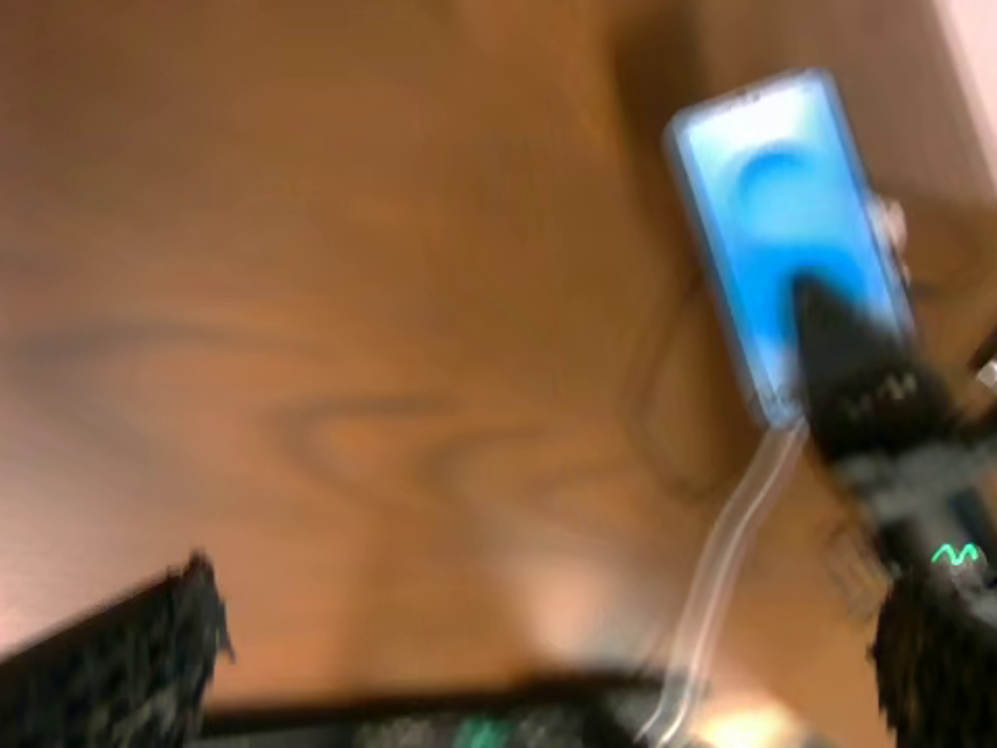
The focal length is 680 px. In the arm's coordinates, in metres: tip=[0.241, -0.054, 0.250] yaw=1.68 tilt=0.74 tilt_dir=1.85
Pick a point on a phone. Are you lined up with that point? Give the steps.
Phone: pixel (763, 156)
Where the gripper would land if lowered straight down: (132, 294)
Error right in the image ≈ 0.238 m
Error up in the image ≈ 0.055 m
Image right, in the arm's axes = (cos(yaw), sin(yaw)) = (cos(1.68), sin(1.68)) = (-0.109, 0.994)
Image up, in the arm's axes = (-sin(yaw), cos(yaw)) = (-0.994, -0.109)
Move = error right × image right + error up × image up = 0.238 × (-0.109, 0.994) + 0.055 × (-0.994, -0.109) = (-0.081, 0.231) m
Target = tip + move = (0.241, -0.054) + (-0.081, 0.231) = (0.160, 0.177) m
Distance to move = √((-0.081)² + 0.231²) = 0.245 m
Lined up (within 0.02 m)? 0.245 ≥ 0.02, so no
